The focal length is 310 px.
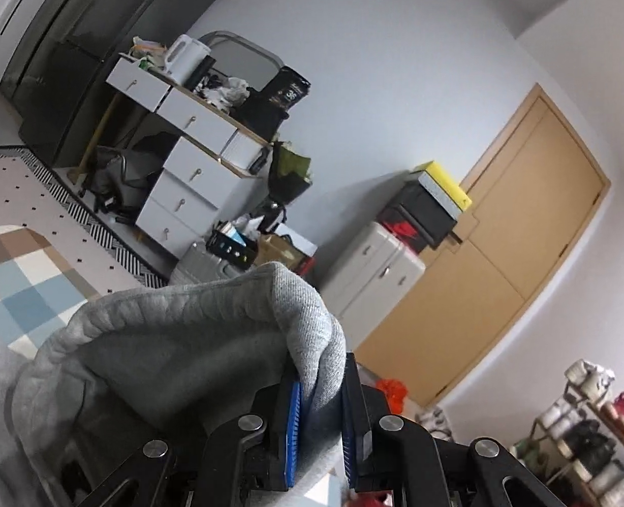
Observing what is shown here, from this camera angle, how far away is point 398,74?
1403 millimetres

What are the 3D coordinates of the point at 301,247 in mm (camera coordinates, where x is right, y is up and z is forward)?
(-45, 24, 1304)

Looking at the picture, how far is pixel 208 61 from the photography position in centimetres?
107.7

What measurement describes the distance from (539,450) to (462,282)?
998mm

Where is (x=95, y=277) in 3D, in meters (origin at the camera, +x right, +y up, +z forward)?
(-0.775, -0.067, 0.926)

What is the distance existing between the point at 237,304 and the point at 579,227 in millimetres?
2188

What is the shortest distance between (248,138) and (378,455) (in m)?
1.22

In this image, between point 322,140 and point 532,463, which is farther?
point 322,140

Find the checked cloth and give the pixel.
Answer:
(2,278)

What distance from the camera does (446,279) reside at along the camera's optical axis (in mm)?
1599

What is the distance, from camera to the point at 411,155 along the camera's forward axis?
1488 mm

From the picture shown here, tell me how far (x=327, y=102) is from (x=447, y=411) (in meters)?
1.94

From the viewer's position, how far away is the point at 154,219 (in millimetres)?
1203

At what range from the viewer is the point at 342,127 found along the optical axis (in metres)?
1.49

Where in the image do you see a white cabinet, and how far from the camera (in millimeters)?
[378,273], 1146 millimeters

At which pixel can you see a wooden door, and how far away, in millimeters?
[515, 242], 1520 millimeters

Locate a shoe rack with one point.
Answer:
[606,450]

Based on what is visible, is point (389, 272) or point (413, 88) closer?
point (389, 272)

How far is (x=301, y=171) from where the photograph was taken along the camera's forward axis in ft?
4.12

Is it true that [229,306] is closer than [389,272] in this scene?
Yes

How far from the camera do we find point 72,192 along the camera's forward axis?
3.897ft
